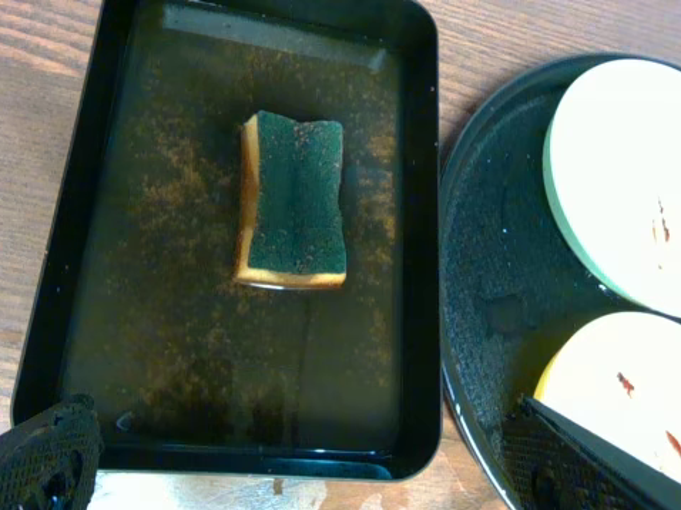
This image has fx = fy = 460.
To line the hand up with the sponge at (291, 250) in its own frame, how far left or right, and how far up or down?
left by 0.6 cm, down by 2.7 cm
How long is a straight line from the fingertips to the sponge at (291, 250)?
14.2 cm
